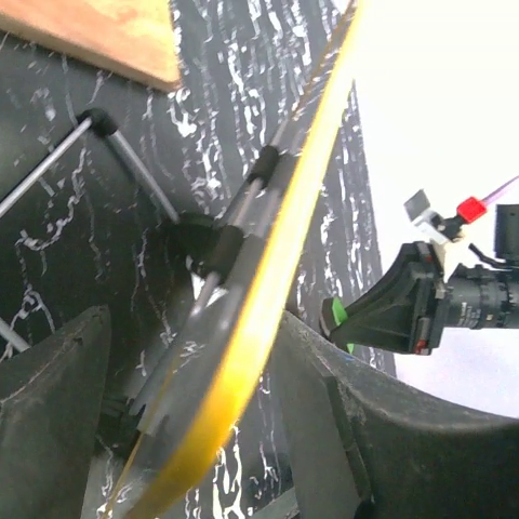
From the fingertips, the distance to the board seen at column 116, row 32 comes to 245 mm.
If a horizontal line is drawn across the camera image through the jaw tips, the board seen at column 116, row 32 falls above it.
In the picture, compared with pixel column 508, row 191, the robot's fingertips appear lower.
